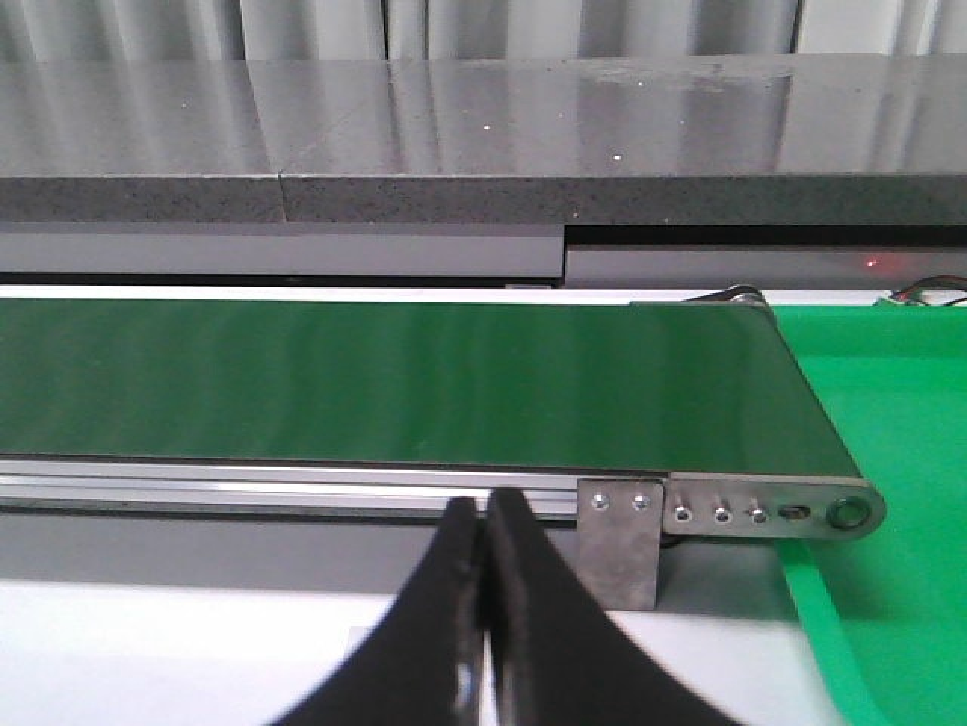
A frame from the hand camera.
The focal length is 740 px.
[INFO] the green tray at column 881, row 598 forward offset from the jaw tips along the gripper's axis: 0.15 m
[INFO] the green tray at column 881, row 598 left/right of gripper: right
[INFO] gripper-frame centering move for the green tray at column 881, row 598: right 0.16 m, then down 0.14 m
